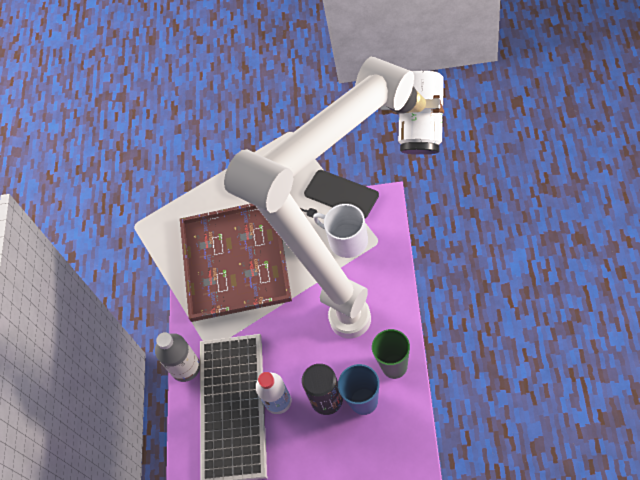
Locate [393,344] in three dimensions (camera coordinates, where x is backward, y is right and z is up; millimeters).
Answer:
(-1766, 146, -208)

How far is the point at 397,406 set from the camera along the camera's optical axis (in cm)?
175.7

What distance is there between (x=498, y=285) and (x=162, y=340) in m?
1.329

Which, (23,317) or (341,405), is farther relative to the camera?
(23,317)

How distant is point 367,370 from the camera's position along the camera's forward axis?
170.5 cm

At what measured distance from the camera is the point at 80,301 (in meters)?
2.308

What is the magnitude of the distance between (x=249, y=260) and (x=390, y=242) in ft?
1.026

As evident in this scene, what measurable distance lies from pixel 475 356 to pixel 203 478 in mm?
1152

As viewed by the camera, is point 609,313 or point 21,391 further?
point 609,313

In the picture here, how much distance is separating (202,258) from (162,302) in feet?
3.119

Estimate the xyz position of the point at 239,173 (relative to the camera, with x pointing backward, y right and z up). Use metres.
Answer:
(-1.207, -0.109, 0.090)

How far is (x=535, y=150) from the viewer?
9.702 feet

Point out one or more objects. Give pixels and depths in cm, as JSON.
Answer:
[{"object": "jar", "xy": [424, 122], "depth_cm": 166.1}, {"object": "can", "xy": [322, 389], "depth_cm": 166.7}]

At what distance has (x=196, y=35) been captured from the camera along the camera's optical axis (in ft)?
11.227

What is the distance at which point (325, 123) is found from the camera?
4.274 feet

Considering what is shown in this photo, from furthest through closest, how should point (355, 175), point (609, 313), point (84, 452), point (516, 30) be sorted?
point (516, 30) > point (355, 175) > point (609, 313) > point (84, 452)

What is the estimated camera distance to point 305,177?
2.047 metres

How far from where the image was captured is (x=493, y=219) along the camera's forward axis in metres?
2.855
